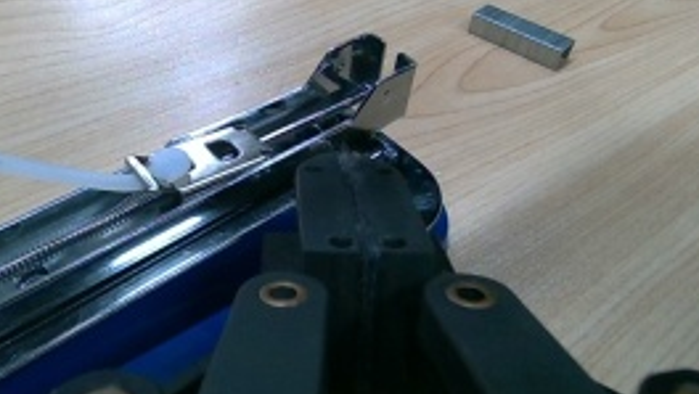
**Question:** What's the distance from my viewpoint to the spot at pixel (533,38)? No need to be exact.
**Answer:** The camera is separated from the spot at pixel (533,38) by 21 cm.

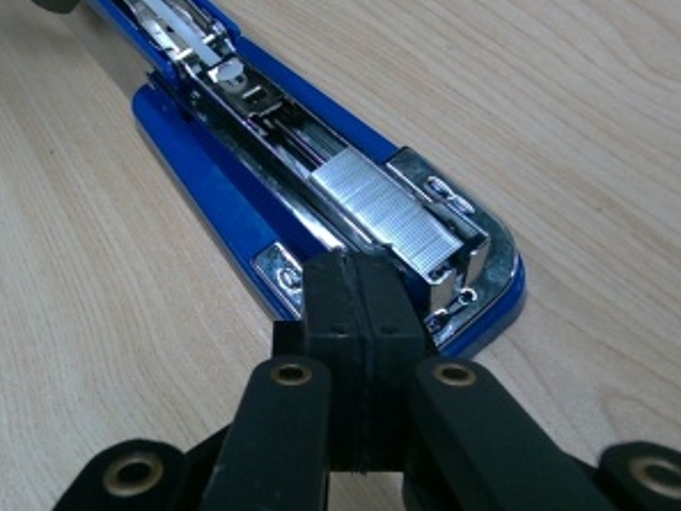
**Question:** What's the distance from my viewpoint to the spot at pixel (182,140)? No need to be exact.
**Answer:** The camera is separated from the spot at pixel (182,140) by 15 cm.

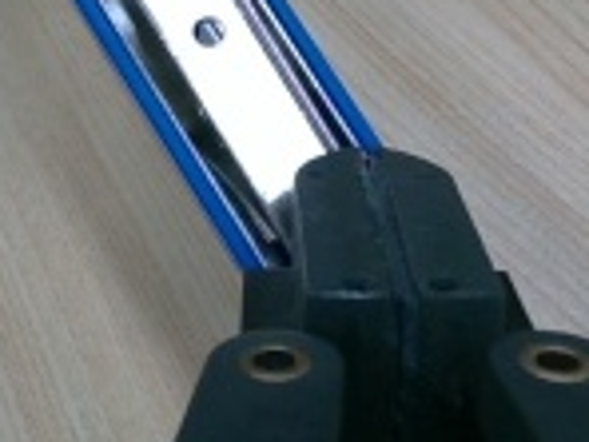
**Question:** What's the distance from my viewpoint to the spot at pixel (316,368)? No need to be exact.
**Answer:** The camera is separated from the spot at pixel (316,368) by 7 cm.

